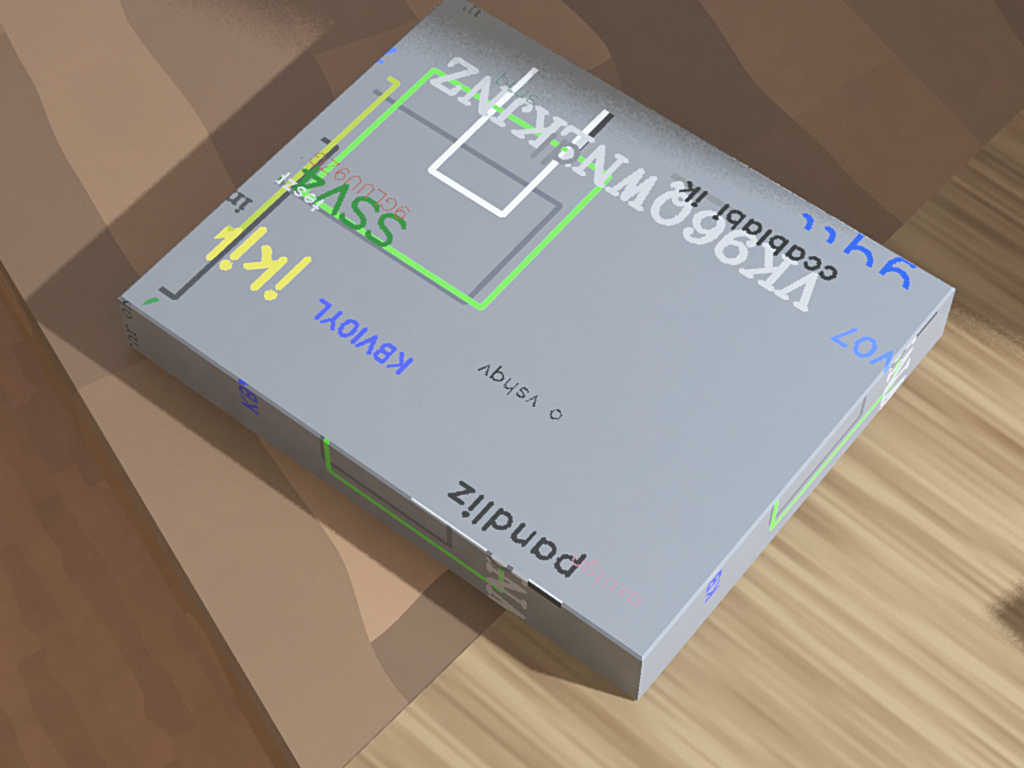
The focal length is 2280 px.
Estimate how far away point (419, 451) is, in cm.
61.2
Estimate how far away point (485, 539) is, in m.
0.597
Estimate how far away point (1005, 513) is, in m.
0.631
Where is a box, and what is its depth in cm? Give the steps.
Location: (540, 334)
Edge pixels: (290, 140), (804, 500)
Size in pixels = √((804 − 290)² + (500 − 140)²) = 628 px
Physical size ≈ 18.4 cm
Depth = focal length × physical size / size in pixels = 2280 × 18.4 / 628 = 66.8 cm
